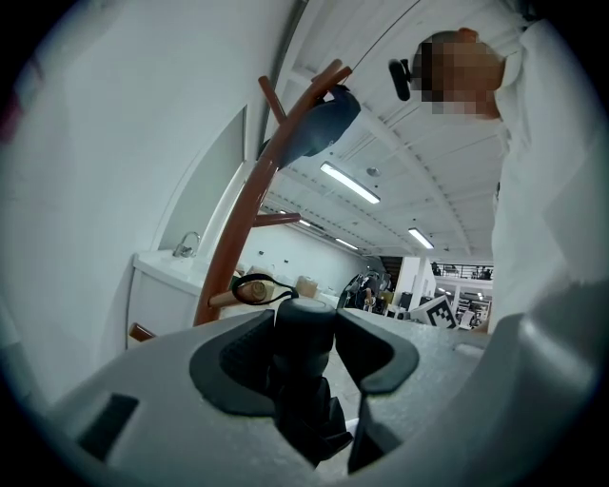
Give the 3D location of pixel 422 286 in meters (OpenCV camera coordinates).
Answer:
(3.868, 1.519, 3.821)

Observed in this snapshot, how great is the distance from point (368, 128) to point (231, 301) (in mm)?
1896

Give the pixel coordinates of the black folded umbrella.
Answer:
[304,380]

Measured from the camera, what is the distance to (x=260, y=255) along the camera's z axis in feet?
15.12

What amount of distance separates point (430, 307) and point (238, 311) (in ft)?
8.78

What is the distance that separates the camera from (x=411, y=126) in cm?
116.1

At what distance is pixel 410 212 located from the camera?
2.72m

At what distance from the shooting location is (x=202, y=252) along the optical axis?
217.9 centimetres

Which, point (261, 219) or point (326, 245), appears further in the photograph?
point (326, 245)

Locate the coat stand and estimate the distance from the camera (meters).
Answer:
(248, 214), 0.176 meters

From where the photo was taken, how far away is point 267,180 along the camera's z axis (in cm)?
18.8

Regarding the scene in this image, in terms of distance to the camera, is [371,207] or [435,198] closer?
[435,198]

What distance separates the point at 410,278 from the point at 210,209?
6254 mm

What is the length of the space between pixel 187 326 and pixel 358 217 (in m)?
3.81

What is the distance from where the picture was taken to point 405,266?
4.71 metres

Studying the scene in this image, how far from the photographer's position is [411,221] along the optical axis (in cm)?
299.0

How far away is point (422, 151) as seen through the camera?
1.39 metres

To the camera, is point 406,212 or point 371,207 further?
point 371,207

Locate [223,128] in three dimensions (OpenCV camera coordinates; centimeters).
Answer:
(-67.2, -92.0, 90.8)
